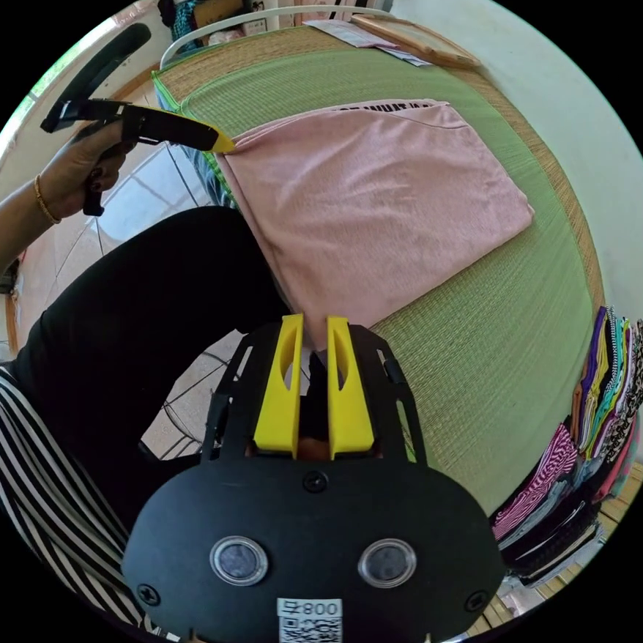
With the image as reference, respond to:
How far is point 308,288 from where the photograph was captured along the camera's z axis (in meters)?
0.280

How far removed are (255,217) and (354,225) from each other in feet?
0.491

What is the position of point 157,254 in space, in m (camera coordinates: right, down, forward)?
(-0.214, -0.089, 0.210)

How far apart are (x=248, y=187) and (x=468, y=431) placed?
0.588m

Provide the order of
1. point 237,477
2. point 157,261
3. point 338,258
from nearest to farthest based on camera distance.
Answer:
point 237,477 < point 157,261 < point 338,258

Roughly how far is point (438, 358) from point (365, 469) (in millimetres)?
321

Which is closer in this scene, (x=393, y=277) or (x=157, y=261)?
(x=157, y=261)

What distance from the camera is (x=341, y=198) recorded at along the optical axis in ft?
0.962

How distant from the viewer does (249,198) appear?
0.264 meters

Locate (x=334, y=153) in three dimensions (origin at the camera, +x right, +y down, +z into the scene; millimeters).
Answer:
(24, -292, 288)

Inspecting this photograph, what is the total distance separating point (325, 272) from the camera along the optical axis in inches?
11.27

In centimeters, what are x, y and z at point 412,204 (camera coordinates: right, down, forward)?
(16.4, -20.9, 31.4)

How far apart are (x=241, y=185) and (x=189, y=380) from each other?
1012 millimetres

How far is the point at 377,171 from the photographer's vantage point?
0.986ft

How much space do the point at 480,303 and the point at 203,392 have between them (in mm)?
1158

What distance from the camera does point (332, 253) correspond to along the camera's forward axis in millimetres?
292

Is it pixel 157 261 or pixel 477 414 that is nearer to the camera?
pixel 157 261

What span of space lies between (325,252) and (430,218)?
21.4 cm

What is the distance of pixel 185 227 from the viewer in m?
0.233

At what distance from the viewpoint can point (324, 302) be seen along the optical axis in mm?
285

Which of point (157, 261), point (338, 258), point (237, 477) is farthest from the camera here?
point (338, 258)

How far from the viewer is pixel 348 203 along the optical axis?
0.295 m

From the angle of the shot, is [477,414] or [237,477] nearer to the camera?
[237,477]
